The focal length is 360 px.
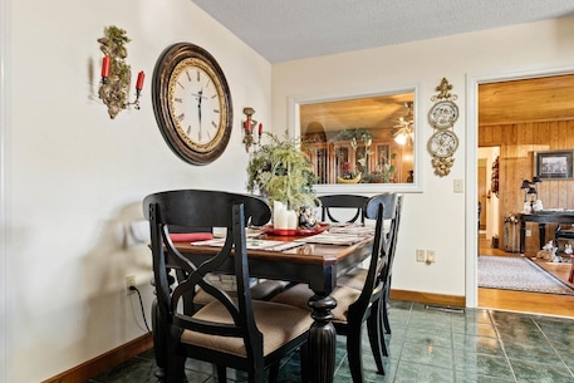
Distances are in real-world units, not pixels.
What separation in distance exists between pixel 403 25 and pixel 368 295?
101 inches

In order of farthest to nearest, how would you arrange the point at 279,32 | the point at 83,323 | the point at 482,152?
the point at 482,152 > the point at 279,32 > the point at 83,323

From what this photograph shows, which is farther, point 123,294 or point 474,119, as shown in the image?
point 474,119

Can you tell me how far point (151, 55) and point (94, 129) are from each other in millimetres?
702

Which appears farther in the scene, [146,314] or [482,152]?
[482,152]

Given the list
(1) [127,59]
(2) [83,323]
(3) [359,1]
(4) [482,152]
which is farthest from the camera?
(4) [482,152]

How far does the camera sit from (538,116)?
6066mm

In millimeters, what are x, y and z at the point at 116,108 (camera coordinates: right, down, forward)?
(-974, -468, 2102)

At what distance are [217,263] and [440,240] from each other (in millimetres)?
2677

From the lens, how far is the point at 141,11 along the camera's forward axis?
235 cm

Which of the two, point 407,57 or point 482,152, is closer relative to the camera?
point 407,57

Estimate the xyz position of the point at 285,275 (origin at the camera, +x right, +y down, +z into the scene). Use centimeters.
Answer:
(0, 32, 136)

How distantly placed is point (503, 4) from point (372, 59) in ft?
3.80

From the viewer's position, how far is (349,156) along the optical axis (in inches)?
155

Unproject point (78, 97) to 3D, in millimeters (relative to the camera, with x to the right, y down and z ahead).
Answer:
(-1083, -485, 1920)

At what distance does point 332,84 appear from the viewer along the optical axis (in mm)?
3811

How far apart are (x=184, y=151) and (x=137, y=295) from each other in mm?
1046

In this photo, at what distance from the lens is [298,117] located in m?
4.00

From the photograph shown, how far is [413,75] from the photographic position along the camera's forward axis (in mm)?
3464

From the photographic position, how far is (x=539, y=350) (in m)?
2.20

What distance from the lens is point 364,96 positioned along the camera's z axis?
368cm

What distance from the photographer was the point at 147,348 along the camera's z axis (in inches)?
89.2

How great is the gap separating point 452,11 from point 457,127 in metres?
0.94
